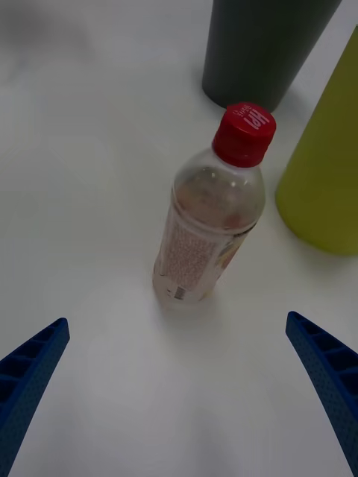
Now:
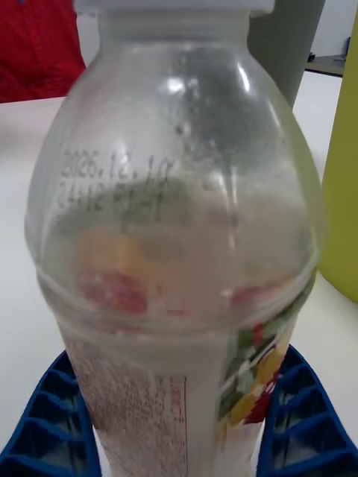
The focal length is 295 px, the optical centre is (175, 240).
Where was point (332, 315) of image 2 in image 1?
[275, 231]
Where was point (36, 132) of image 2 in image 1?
[65, 18]
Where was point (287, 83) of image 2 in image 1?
[303, 48]
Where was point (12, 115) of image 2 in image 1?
out of view
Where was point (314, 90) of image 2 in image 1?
[343, 16]
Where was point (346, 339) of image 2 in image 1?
[278, 245]
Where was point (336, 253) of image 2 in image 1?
[289, 196]
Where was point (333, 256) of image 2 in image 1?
[287, 197]
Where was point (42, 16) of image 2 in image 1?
out of view
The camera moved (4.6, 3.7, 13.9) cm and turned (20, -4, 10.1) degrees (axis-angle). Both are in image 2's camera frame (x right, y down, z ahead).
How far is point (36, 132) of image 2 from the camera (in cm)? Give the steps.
Match in image 1: (65, 18)
Lens distortion: too large to triangulate
Depth ≈ 58.7 cm
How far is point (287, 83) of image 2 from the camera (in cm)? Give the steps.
Match in image 1: (303, 48)
Lens distortion: too large to triangulate
Depth ≈ 35.4 cm
